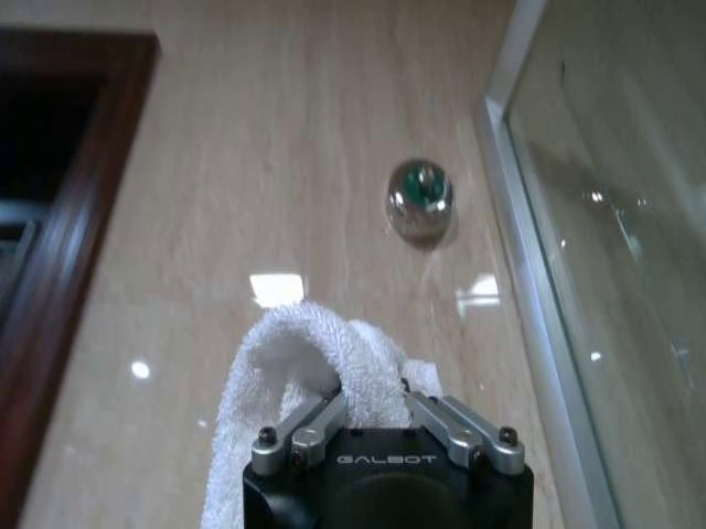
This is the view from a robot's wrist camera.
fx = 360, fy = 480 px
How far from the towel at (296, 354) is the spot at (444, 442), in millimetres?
78 millimetres
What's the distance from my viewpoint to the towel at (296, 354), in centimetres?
17.8 centimetres
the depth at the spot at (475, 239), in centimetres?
41.0 centimetres
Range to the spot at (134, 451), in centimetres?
31.2 centimetres
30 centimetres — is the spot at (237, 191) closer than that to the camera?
Nope
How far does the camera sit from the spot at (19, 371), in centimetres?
32.1 centimetres
